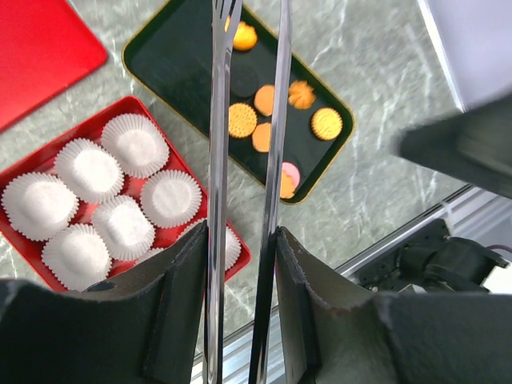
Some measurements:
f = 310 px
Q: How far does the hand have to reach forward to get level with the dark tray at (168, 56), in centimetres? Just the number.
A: 33.1
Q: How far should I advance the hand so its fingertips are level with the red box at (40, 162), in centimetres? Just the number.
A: 17.1
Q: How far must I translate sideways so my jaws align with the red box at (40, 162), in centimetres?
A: left 24.4
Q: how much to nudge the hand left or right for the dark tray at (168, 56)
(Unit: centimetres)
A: left 11.6
